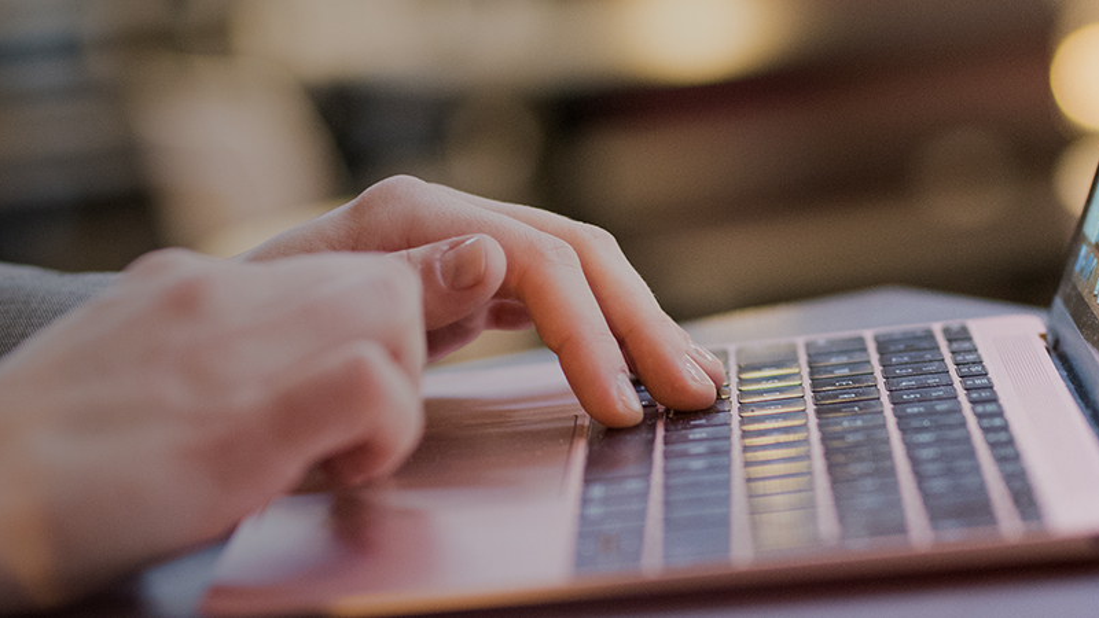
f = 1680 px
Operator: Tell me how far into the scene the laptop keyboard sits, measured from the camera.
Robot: 17.7 inches.
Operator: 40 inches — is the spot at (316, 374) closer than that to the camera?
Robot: Yes.
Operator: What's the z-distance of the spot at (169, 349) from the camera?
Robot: 16.9 inches.
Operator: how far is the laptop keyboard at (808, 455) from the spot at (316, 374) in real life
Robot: 5.3 inches.
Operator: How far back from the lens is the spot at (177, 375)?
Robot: 16.7 inches.
